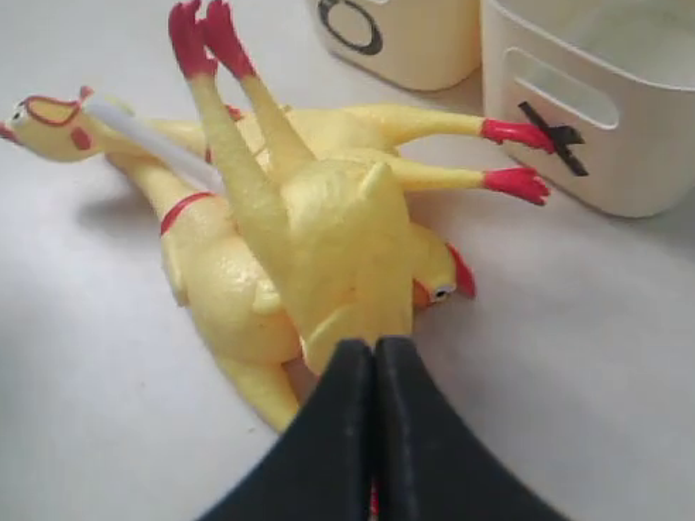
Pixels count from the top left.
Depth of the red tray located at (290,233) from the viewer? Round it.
can't see any red tray
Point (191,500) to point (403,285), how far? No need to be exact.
about 176 millimeters
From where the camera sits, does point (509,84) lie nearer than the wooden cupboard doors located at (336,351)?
no wooden cupboard doors in this image
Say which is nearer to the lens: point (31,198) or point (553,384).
point (553,384)
